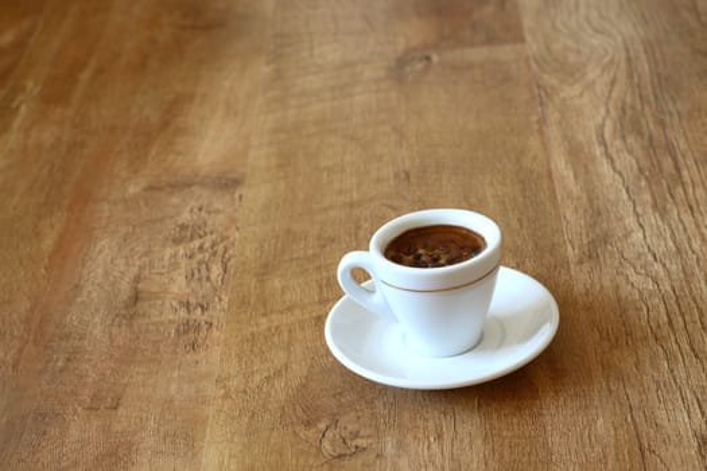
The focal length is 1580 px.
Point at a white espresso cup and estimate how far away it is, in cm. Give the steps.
Position in the image: (428, 290)
Edge pixels: (338, 272), (492, 294)
Size in the image = sqrt((492 - 338)**2 + (294 - 272)**2) = 156 px
Actual size ~ 7.9 cm
Distance from the camera = focal length * actual size / size in the image = 1580 * 7.9 / 156 = 80.0 cm
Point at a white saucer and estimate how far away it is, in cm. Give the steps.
Position in the image: (473, 366)
Edge pixels: (335, 355), (559, 320)
Size in the image = sqrt((559 - 335)**2 + (355 - 320)**2) = 227 px
Actual size ~ 11.9 cm
Distance from the camera = focal length * actual size / size in the image = 1580 * 11.9 / 227 = 82.8 cm
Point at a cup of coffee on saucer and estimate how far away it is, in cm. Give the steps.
Position in the image: (438, 306)
Edge pixels: (330, 311), (556, 306)
Size in the image = sqrt((556 - 330)**2 + (311 - 306)**2) = 226 px
Actual size ~ 11.8 cm
Distance from the camera = focal length * actual size / size in the image = 1580 * 11.8 / 226 = 82.5 cm
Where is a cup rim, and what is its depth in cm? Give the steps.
Position in the image: (436, 272)
Edge pixels: (372, 255), (501, 241)
Size in the image = sqrt((501 - 372)**2 + (255 - 241)**2) = 130 px
Actual size ~ 6.6 cm
Distance from the camera = focal length * actual size / size in the image = 1580 * 6.6 / 130 = 80.2 cm
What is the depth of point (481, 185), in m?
1.024
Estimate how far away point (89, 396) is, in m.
0.876
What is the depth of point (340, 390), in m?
0.831
